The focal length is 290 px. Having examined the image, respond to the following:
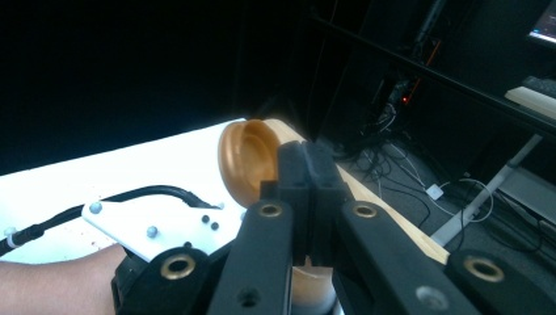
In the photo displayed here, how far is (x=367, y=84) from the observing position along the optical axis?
144.6 cm

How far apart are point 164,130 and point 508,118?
1167 millimetres

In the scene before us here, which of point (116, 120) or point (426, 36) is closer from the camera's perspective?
point (116, 120)

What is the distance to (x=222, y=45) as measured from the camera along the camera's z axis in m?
1.080

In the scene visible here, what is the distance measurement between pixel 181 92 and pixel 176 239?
102.4 centimetres

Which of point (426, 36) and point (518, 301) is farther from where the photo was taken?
point (426, 36)

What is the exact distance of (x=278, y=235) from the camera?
6.3 cm

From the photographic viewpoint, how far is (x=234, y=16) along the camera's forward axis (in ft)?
3.415

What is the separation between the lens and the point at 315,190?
8.0 centimetres

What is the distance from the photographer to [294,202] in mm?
81

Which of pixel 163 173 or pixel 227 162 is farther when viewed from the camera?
pixel 163 173

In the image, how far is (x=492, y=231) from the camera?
1.500m

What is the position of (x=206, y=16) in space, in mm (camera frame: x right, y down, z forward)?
(-243, -482, 971)

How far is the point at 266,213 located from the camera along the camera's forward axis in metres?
0.072

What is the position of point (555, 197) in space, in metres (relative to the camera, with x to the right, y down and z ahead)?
(1.222, 0.177, 1.247)

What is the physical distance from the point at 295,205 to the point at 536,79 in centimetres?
140.4

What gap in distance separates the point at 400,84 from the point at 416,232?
147.0 centimetres
